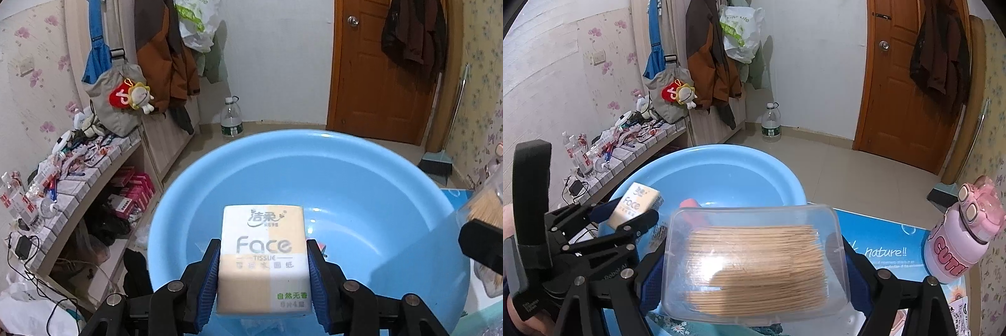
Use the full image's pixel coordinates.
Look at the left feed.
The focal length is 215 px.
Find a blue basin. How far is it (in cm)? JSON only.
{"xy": [334, 177], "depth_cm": 24.4}
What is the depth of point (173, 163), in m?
1.346
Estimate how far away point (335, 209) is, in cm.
25.2
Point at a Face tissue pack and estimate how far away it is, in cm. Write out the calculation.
Location: (264, 260)
Edges: (219, 260), (307, 260)
Size in the image = 307 - 219 = 88 px
Physical size ≈ 4.4 cm
Distance = focal length · physical size / size in the image = 215 · 4.4 / 88 = 10.8 cm
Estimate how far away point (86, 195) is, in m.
0.559
